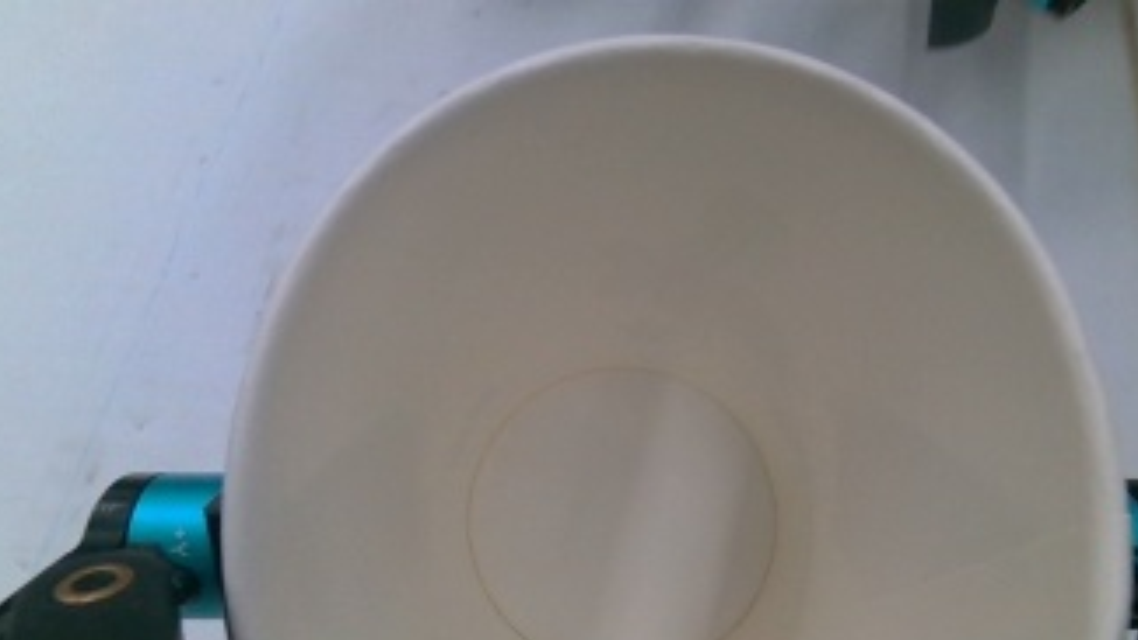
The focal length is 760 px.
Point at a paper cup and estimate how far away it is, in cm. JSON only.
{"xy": [667, 487], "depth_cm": 12.7}
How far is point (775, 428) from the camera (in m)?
0.119
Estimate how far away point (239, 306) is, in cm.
24.1
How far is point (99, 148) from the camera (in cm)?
27.1
